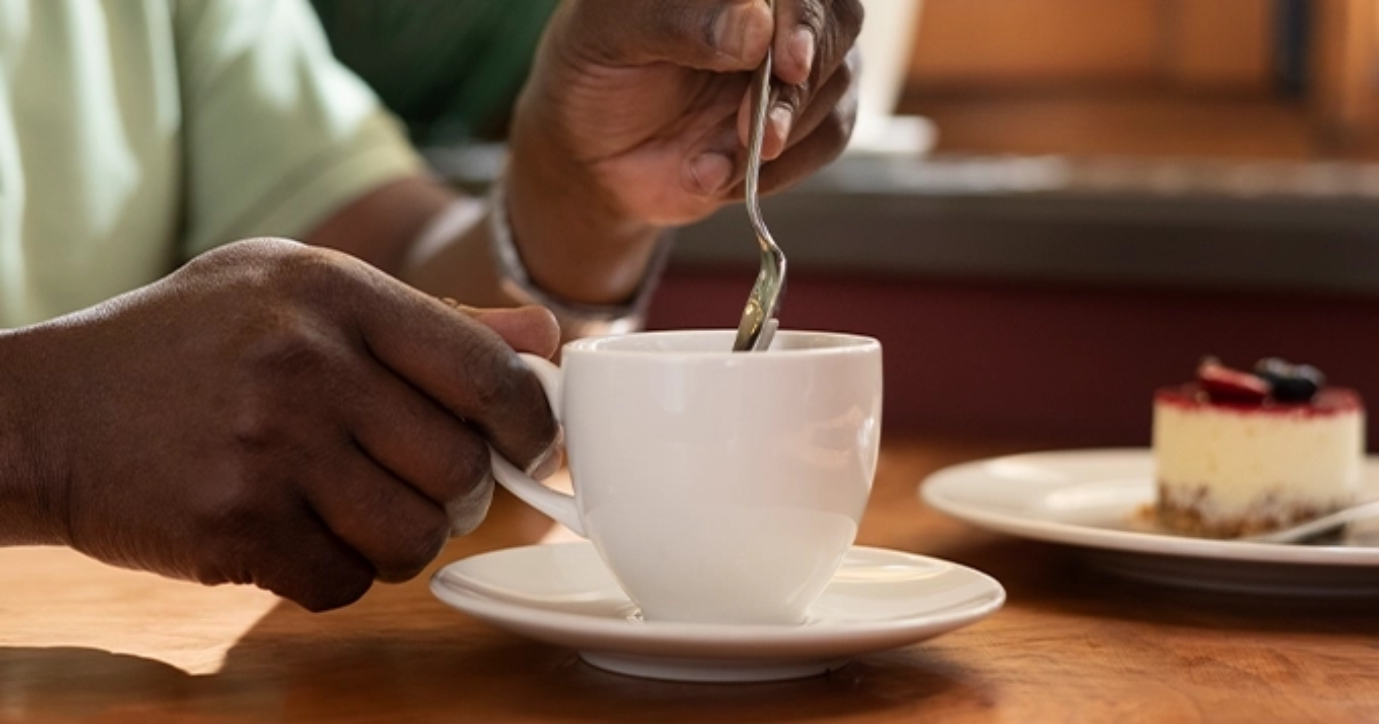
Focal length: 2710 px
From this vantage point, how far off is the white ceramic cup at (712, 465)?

Roughly 69.9 cm

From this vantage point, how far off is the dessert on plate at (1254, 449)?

Roughly 97.4 cm

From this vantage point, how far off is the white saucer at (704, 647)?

Roughly 67.1 cm

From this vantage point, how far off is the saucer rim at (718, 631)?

Roughly 66.8 cm

